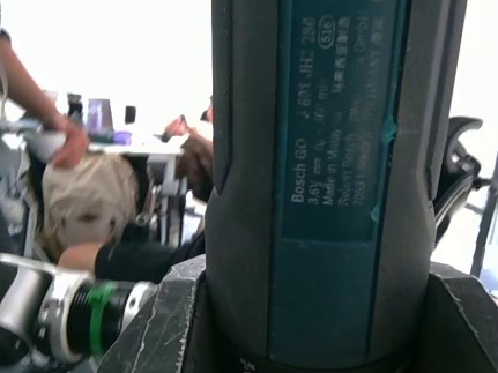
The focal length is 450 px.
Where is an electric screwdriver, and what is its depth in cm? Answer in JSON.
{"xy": [319, 219], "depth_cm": 6.3}
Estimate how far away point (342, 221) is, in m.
0.06
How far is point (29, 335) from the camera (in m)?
0.35
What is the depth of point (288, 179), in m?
0.06
